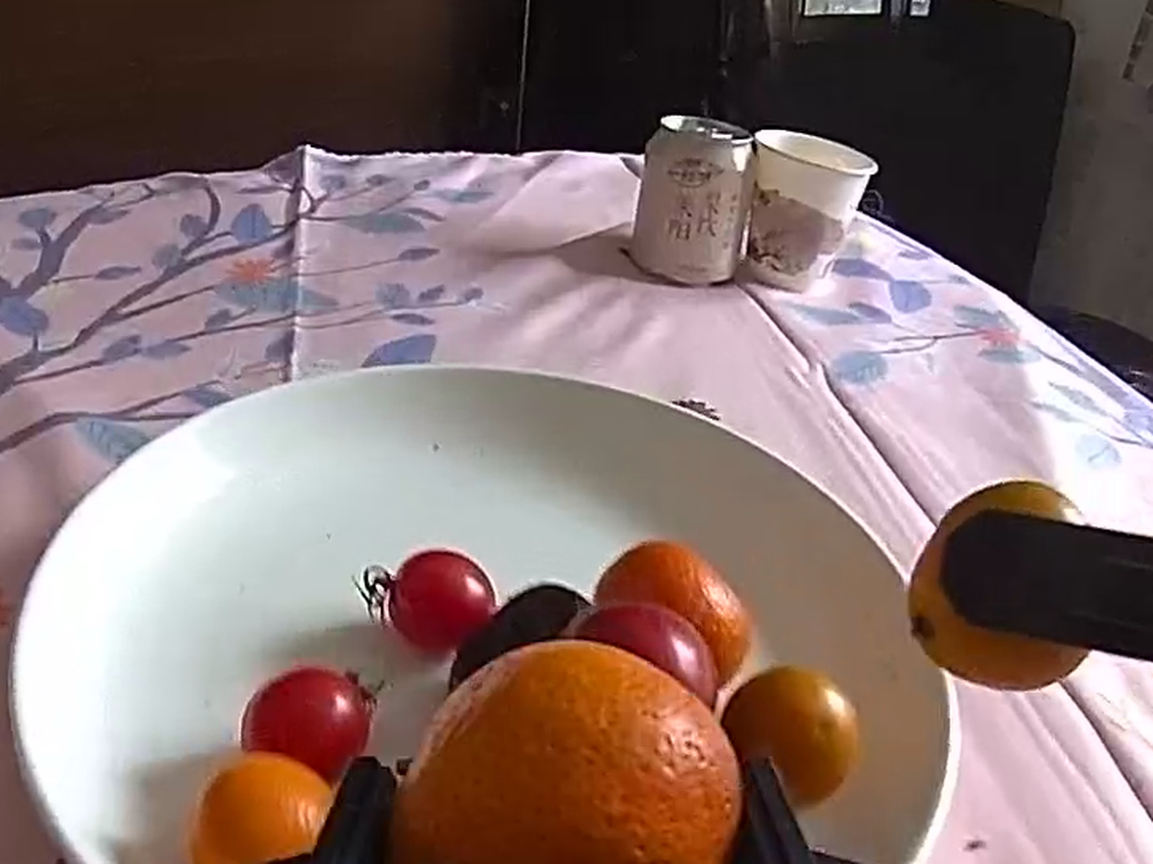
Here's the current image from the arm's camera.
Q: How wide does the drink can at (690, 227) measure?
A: 6.2cm
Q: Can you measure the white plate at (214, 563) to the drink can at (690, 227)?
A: My estimate is 35.5cm.
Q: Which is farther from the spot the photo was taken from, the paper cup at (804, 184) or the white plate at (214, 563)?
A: It's the paper cup.
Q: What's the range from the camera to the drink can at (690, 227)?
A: The camera is 53.2cm from the drink can at (690, 227).
